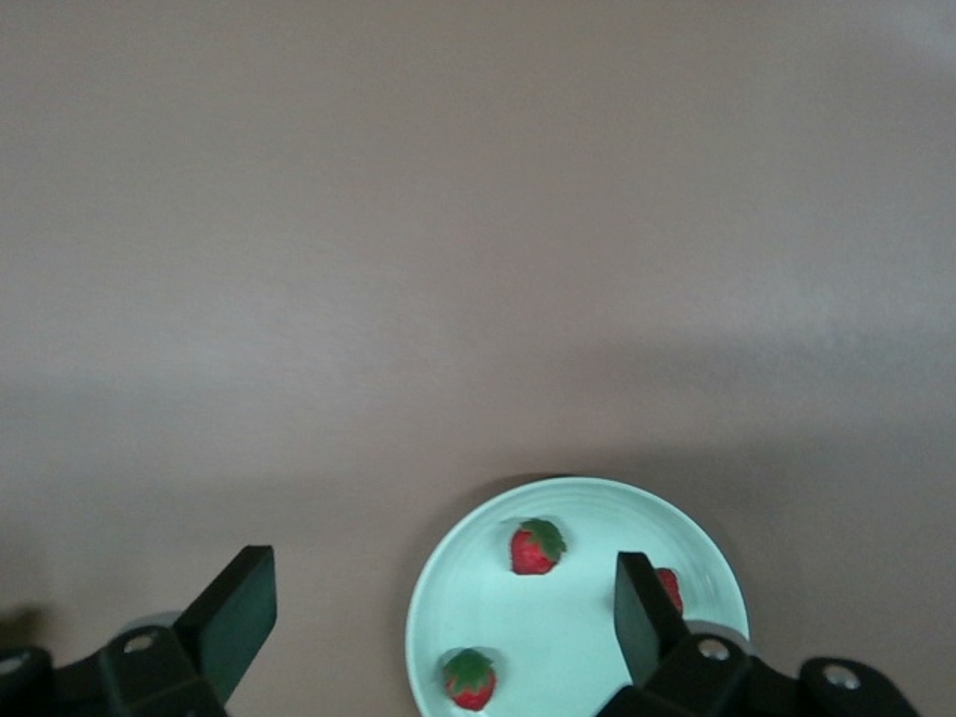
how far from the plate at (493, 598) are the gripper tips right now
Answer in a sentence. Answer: The gap between the jaw tips and the plate at (493, 598) is about 21 centimetres.
